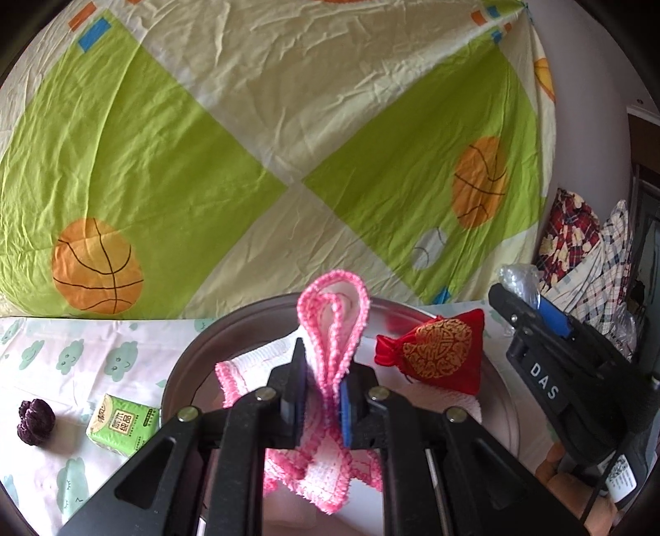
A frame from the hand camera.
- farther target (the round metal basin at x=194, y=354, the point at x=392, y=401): round metal basin at x=194, y=354
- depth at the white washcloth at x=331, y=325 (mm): 101
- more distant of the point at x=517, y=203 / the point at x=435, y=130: point at x=517, y=203
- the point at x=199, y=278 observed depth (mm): 283
